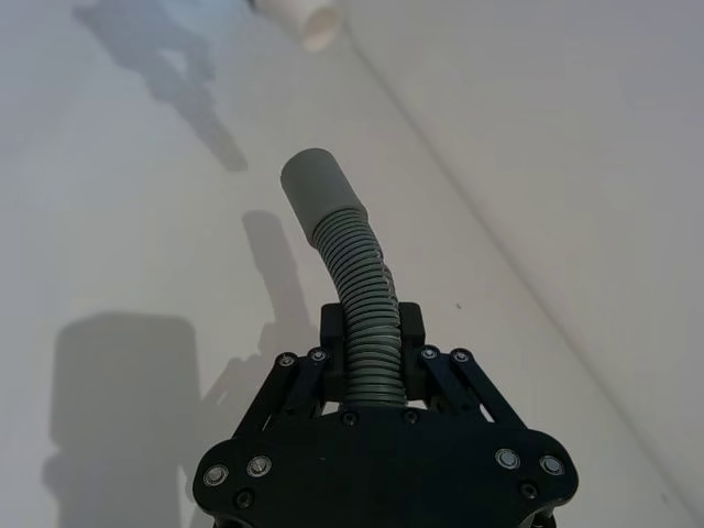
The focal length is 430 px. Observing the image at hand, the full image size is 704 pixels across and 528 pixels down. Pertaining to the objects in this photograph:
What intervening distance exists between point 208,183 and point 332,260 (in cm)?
14.0

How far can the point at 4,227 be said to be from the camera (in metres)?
0.189

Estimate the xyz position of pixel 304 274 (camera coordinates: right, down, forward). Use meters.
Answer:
(-0.032, 0.007, 0.275)

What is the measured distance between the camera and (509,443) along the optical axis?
0.354 ft

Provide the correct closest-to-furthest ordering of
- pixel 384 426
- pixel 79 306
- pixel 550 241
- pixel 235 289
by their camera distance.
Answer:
pixel 384 426 → pixel 79 306 → pixel 235 289 → pixel 550 241

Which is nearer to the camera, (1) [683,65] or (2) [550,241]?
(1) [683,65]

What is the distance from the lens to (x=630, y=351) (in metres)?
0.453

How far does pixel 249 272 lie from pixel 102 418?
0.106m

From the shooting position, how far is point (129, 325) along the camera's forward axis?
198 millimetres

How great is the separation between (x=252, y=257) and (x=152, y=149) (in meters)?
0.090

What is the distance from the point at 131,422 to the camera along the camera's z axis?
177 mm

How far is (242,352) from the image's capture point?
0.731 ft

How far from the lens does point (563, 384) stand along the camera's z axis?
0.404 metres

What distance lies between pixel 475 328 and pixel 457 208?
5.79 inches

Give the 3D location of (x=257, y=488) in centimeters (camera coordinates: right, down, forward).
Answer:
(-2.2, 5.2, 10.0)

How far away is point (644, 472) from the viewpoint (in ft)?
1.338

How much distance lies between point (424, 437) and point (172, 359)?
13.7cm

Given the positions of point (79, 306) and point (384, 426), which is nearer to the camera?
point (384, 426)

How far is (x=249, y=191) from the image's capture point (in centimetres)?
28.7

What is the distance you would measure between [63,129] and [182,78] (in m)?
0.105

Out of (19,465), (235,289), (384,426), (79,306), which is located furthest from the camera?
(235,289)

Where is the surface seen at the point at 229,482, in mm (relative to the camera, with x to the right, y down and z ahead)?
(-29, 51, 101)

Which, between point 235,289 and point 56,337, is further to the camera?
point 235,289
